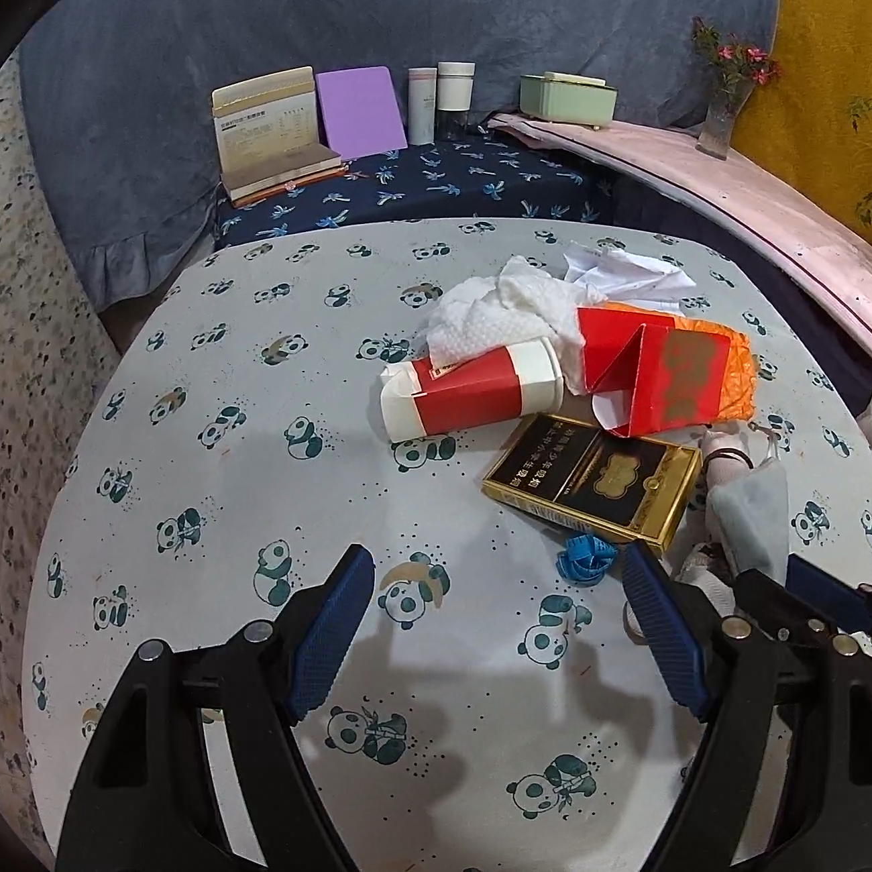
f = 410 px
Query: If the red packet at 652,376 rolls and bumps the crushed paper cup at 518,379, does the crushed paper cup get pushed left or right as the camera sees it?
(A) right
(B) left
Result: B
Query: Would pulling the crushed paper cup toward the red packet at 652,376 mean dragging it to the right in the image?
(A) no
(B) yes
Result: B
Query: If the camera pans right, does the dark gold box at 569,473 leave the frame later or earlier than whatever is at the centre right now?
(A) later
(B) earlier
Result: A
